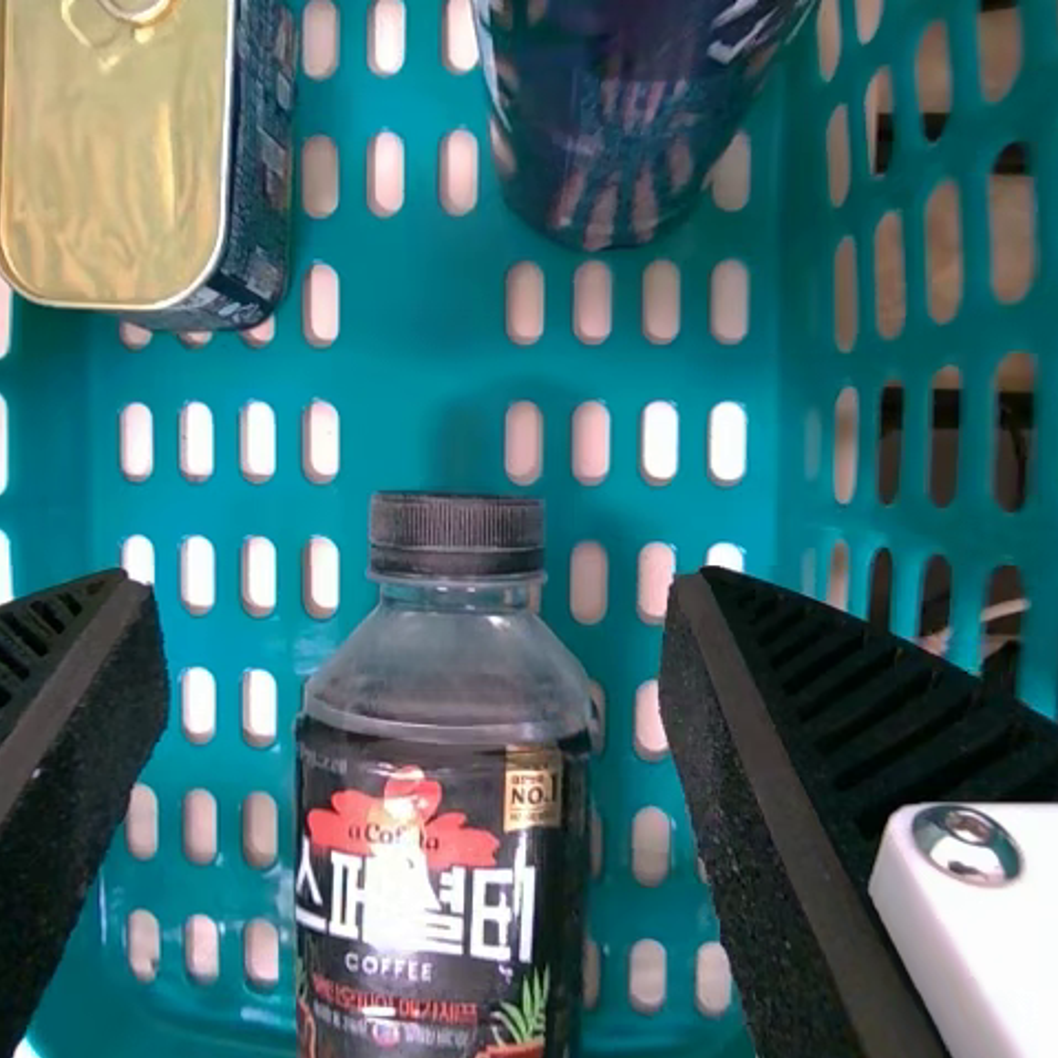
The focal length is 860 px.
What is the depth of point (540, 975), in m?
0.17
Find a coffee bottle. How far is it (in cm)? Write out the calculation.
Pixel: (447, 873)
Edge pixels: (297, 777), (588, 777)
Size in the image = 588 - 297 = 291 px
True size ~ 6.0 cm
Distance from the camera = focal length * true size / size in the image = 860 * 6.0 / 291 = 17.7 cm
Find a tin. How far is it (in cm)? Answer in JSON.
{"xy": [107, 157], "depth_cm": 19.2}
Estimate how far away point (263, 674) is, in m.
0.24
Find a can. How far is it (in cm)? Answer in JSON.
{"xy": [617, 111], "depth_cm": 13.9}
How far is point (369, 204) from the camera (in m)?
0.23
